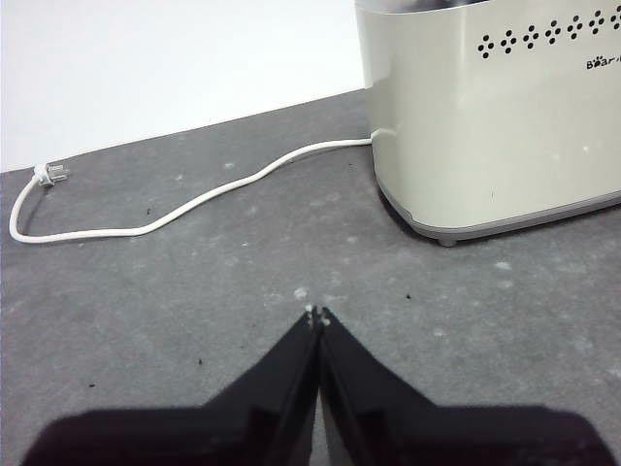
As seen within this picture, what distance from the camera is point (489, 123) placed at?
0.278 metres

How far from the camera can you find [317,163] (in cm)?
52.3

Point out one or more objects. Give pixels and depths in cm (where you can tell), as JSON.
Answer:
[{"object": "toaster", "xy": [494, 106], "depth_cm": 27.1}, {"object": "unplugged plug", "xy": [49, 175], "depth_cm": 63.3}, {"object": "white power cord", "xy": [184, 206]}]

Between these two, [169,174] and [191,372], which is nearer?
[191,372]

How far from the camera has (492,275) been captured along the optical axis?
0.309m

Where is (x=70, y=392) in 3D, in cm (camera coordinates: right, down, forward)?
(-16.3, 10.5, 29.2)

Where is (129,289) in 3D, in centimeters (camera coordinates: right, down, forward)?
(-16.1, 4.8, 37.8)

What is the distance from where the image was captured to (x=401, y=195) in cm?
34.8

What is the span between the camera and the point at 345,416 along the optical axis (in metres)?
0.083

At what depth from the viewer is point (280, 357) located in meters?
0.098

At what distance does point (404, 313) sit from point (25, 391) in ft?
0.860

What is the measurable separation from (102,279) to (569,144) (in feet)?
1.272

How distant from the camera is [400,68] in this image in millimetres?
283

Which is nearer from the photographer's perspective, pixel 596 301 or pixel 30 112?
pixel 596 301

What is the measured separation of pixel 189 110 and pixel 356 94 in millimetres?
272

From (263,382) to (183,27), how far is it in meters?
0.683

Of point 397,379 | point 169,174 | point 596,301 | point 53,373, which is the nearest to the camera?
point 397,379

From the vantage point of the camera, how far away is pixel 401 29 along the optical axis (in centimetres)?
26.7
